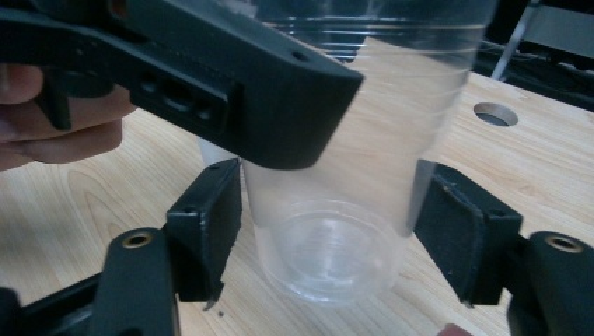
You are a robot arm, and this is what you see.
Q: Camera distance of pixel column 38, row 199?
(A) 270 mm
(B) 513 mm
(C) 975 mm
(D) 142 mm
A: A
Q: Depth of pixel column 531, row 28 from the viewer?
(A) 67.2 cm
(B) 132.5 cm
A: B
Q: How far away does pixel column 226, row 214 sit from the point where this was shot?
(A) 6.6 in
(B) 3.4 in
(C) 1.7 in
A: B
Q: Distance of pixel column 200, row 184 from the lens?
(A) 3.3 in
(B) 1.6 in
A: A
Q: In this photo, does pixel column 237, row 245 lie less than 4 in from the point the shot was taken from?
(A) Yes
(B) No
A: B
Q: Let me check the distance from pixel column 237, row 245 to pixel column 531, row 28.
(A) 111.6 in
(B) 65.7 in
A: B
